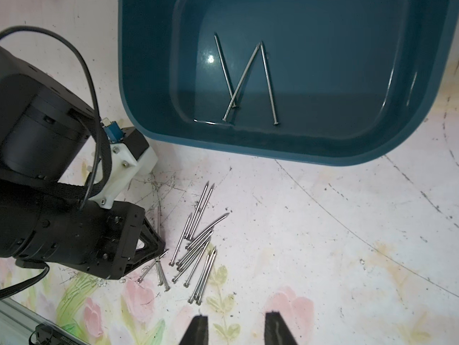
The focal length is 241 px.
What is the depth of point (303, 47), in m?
0.214
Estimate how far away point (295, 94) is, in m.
0.222
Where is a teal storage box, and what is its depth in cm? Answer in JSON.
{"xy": [146, 53], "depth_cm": 23.7}
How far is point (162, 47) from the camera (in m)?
0.249
